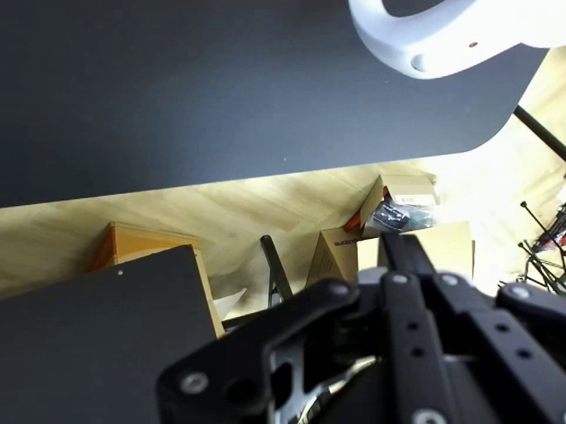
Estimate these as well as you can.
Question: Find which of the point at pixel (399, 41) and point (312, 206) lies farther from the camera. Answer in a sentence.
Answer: For the point at pixel (399, 41) versus point (312, 206), the deeper object is point (312, 206).

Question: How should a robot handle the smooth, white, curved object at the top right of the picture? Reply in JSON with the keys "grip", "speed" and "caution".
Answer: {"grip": "gentle but secure, around the curved part", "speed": "slow", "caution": "avoid scratching it or dropping it off the table edge"}

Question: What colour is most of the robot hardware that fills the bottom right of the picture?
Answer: It is mostly black.

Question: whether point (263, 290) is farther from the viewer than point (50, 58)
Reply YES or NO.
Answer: YES.

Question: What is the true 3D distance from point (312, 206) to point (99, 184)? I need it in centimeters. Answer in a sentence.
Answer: distance from point (312, 206) to point (99, 184) is roughly 129.1 centimetres

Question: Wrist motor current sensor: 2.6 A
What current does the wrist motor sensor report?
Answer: The wrist motor sensor reports a current of 2.6 A.

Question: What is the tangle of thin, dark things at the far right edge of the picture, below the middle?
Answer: Dark cables or wires

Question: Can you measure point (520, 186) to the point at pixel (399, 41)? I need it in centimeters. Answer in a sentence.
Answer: In the real scene, point (520, 186) and the point at pixel (399, 41) are separated by 235.0 centimetres, point to point.

